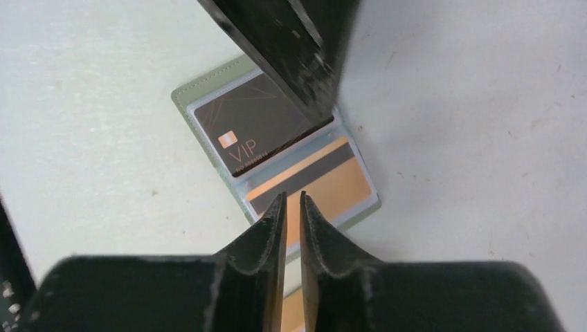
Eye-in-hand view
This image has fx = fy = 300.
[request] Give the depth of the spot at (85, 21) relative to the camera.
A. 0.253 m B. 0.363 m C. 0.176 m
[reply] C
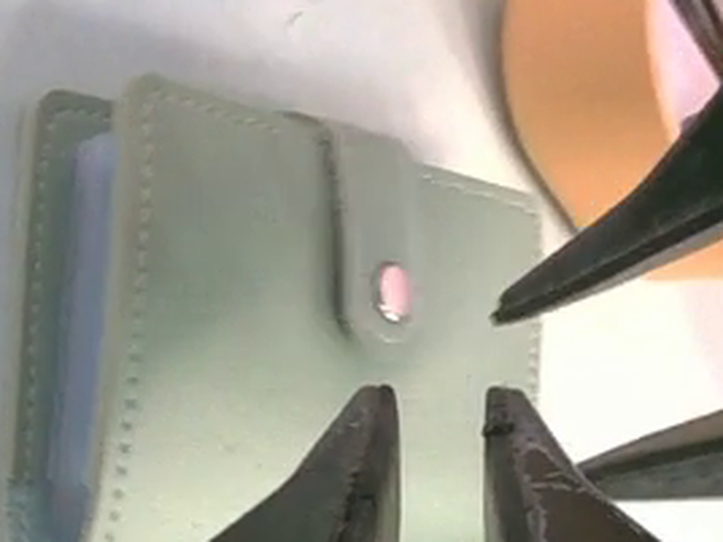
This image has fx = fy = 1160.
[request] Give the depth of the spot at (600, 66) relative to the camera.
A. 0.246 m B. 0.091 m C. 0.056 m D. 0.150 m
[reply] A
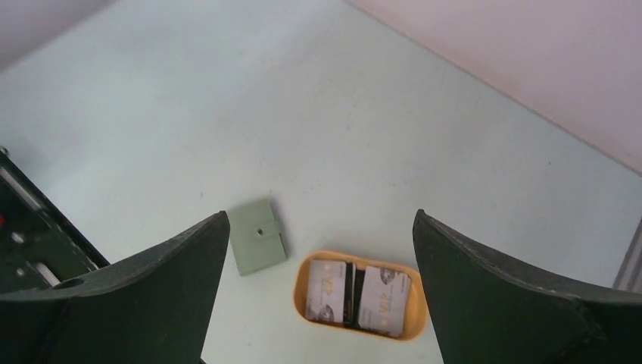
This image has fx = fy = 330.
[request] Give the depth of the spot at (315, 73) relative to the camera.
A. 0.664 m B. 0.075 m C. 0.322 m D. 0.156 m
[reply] A
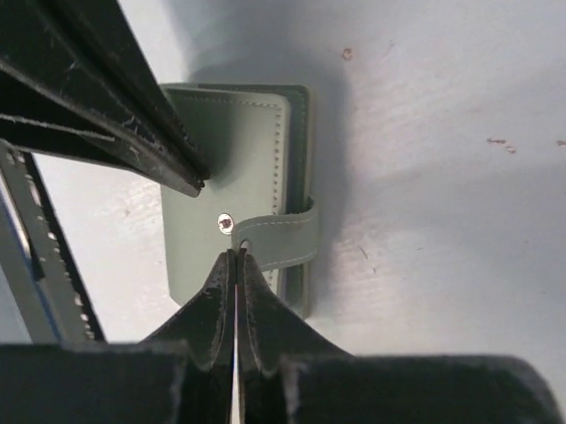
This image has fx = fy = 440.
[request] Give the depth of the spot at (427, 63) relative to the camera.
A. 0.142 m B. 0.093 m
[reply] A
